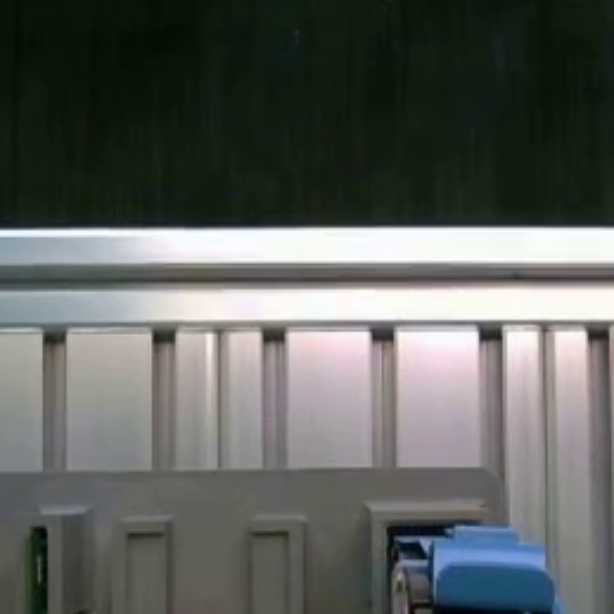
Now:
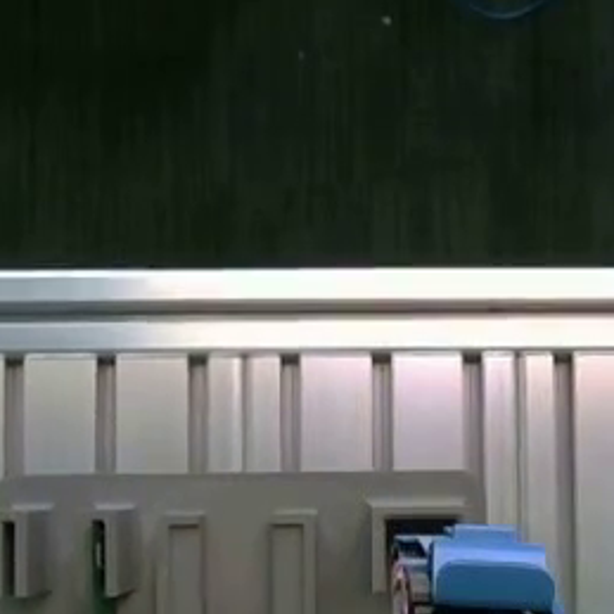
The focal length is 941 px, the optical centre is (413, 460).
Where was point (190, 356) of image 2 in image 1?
[155, 332]
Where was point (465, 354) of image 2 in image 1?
[483, 329]
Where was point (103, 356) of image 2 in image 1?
[50, 332]
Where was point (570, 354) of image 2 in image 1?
[606, 329]
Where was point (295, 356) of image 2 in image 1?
[279, 332]
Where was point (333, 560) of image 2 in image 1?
[324, 575]
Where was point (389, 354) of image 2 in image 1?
[392, 329]
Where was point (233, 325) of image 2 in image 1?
[206, 296]
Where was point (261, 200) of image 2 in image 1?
[255, 185]
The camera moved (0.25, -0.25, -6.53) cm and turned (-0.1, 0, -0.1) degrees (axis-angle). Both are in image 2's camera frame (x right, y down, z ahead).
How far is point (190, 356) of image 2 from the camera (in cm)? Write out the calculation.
In image 1: (155, 332)
Lens distortion: small
Corrected for the turn = (155, 332) rotated by (0.1, 0, 0.1) degrees = (155, 330)
Disparity in x = 155 - 190 = -35 px
Pixels from centre = 155 - 413 = -258 px
Depth = (focal length * move right - pixels from centre * move ahead) / disparity = (941 * 0.25 - (-258) * (-6.53)) / (-35) = (235.25 - 1684.74) / (-35) = -1449.49 / (-35) = 41.4 cm
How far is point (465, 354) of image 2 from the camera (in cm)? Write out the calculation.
In image 1: (483, 329)
Lens distortion: small
Corrected for the turn = (483, 329) rotated by (0.1, 0, 0.1) degrees = (483, 327)
Disparity in y = 327 - 354 = -27 px
Pixels from centre = 327 - 460 = -133 px
Depth = (focal length * move down - pixels from centre * move ahead) / disparity = (941 * (-0.25) - (-133) * (-6.53)) / (-27) = (-235.25 - 868.49) / (-27) = -1103.74 / (-27) = 40.9 cm
